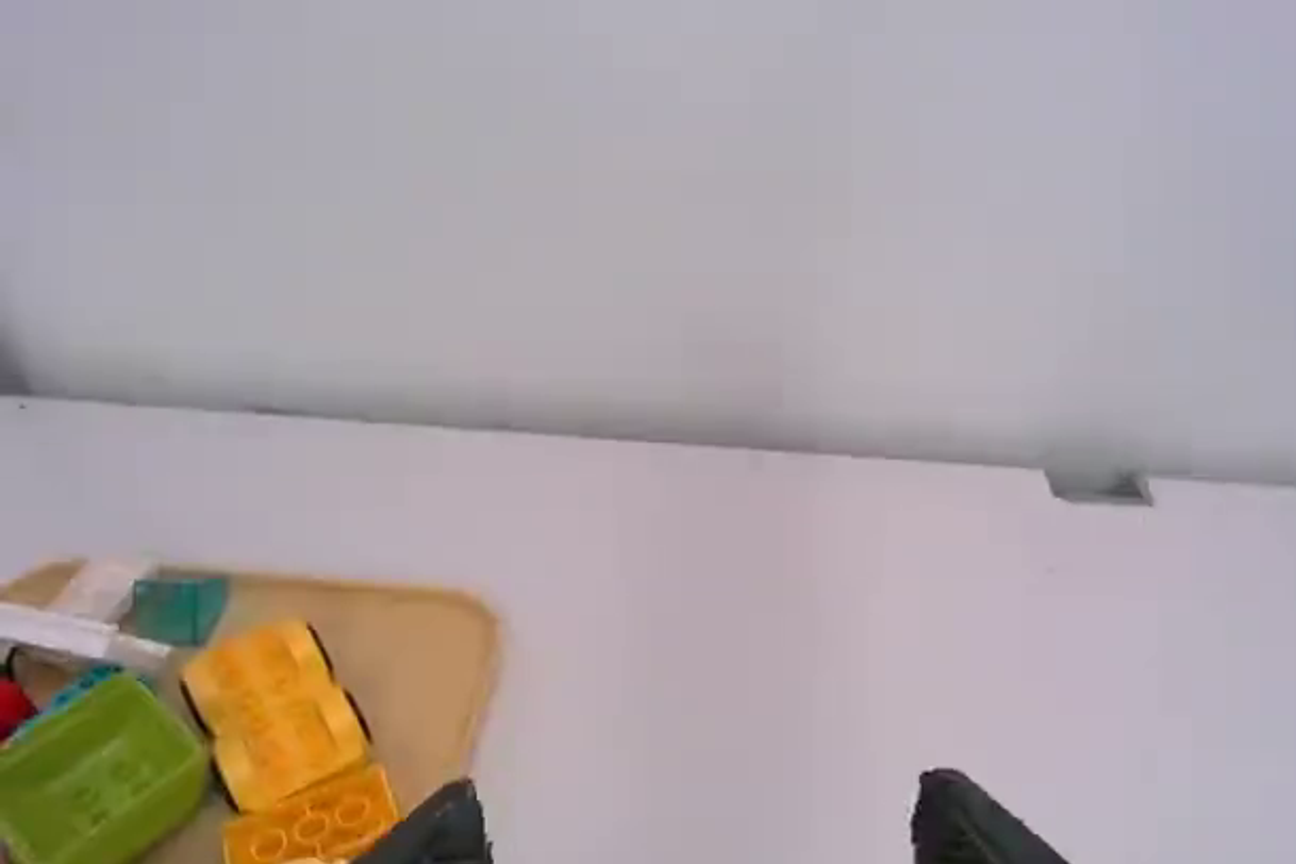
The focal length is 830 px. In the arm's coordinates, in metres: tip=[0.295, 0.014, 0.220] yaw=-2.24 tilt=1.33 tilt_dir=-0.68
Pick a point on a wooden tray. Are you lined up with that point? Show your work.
Wooden tray: at (430, 650)
Going straight down, the gripper lands: below the image
Offset right in the image ≈ -0.130 m
Offset up in the image ≈ 0.234 m
Image right, in the arm's axes = (cos(yaw), sin(yaw)) = (cos(-2.24), sin(-2.24)) = (-0.620, -0.784)
Image up, in the arm's axes = (-sin(yaw), cos(yaw)) = (0.784, -0.620)
Move = offset right × image right + offset up × image up = -0.130 × (-0.620, -0.784) + 0.234 × (0.784, -0.620) = (0.264, -0.043) m
New position = tip + move = (0.295, 0.014) + (0.264, -0.043) = (0.559, -0.029) m
Length of the move = √(0.264² + (-0.043)²) = 0.267 m
Lined up (within 0.02 m)? 0.267 ≥ 0.02, so no
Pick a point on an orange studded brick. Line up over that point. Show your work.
Orange studded brick: at (311, 833)
Going straight down, the gripper lands: below the image
Offset right in the image ≈ -0.149 m
Offset up in the image ≈ 0.124 m
Image right, in the arm's axes = (cos(yaw), sin(yaw)) = (cos(-2.24), sin(-2.24)) = (-0.620, -0.784)
Image up, in the arm's axes = (-sin(yaw), cos(yaw)) = (0.784, -0.620)
Move = offset right × image right + offset up × image up = -0.149 × (-0.620, -0.784) + 0.124 × (0.784, -0.620) = (0.190, 0.040) m
New position = tip + move = (0.295, 0.014) + (0.190, 0.040) = (0.485, 0.054) m
Length of the move = √(0.190² + 0.040²) = 0.194 m
Lined up before moving (within 0.02 m)? 0.194 ≥ 0.02, so no
